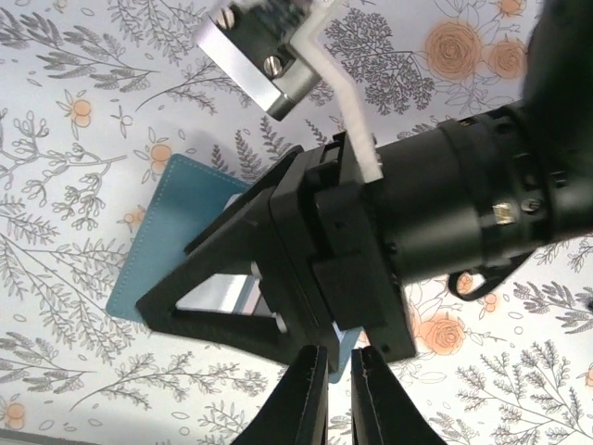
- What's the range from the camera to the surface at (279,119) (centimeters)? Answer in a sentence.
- Seen from the camera, the surface at (279,119) lies at a depth of 13.7 cm.
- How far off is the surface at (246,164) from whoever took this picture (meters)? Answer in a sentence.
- The estimated depth of the surface at (246,164) from the camera is 0.274 m.
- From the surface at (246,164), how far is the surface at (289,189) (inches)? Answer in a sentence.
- The straight-line distance between the surface at (246,164) and the surface at (289,189) is 6.1 in.
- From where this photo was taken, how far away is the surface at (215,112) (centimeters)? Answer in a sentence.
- The range from the camera to the surface at (215,112) is 27.2 cm.
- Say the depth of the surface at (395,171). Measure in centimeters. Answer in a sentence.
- In camera coordinates, the surface at (395,171) has a depth of 13.8 cm.
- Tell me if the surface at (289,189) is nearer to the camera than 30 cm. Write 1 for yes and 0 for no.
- 1
